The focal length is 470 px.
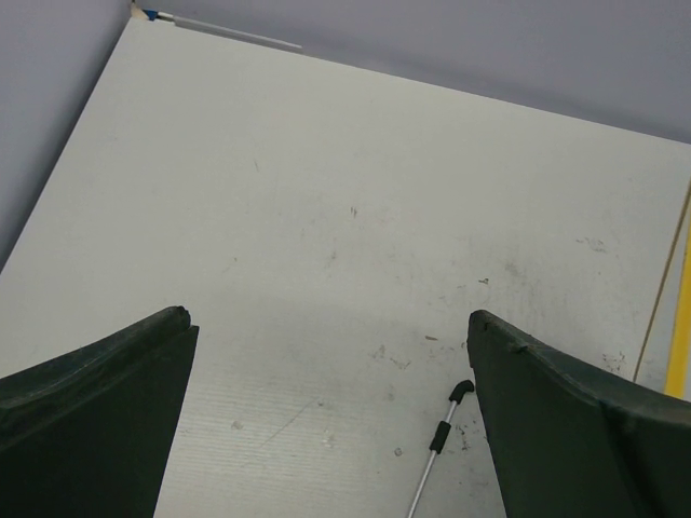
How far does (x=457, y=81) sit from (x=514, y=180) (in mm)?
181

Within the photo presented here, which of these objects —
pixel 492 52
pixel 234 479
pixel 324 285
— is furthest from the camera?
pixel 492 52

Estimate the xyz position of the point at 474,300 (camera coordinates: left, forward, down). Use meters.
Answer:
(-0.132, 0.477, 0.043)

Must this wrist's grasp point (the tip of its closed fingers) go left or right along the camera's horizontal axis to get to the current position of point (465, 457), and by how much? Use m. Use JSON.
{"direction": "right", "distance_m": 0.110}

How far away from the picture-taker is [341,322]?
44.0 cm

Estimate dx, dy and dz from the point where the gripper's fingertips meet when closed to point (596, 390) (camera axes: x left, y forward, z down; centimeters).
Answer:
(-5.0, -6.7, 0.5)

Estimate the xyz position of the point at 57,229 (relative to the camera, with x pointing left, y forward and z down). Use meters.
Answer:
(0.270, 0.434, -0.028)

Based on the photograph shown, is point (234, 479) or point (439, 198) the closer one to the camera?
point (234, 479)

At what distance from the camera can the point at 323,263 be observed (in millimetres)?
466

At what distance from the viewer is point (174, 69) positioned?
55.5 cm

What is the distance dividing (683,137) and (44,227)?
2.731 ft

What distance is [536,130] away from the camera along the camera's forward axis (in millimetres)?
620

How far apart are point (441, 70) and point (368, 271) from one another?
0.335 meters

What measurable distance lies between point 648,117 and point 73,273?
74.8 centimetres

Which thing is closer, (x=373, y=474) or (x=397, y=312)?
(x=373, y=474)

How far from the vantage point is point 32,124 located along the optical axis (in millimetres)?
446

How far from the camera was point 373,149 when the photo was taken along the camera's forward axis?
55.0 cm

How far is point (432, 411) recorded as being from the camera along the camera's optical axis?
415mm

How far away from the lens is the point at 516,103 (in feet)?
2.197

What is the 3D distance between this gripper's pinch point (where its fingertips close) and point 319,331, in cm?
28.7

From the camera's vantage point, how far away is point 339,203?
50.4 centimetres

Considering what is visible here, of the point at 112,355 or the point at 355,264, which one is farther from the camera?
the point at 355,264

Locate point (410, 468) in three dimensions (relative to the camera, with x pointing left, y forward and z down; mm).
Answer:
(-55, 389, 176)

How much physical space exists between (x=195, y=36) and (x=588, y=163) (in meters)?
0.530

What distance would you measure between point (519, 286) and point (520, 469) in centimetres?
42.0

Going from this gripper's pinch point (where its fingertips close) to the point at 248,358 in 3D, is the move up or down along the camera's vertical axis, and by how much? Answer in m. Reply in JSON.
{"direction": "down", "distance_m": 0.069}

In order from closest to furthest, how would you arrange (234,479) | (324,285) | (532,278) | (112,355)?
(112,355), (234,479), (324,285), (532,278)
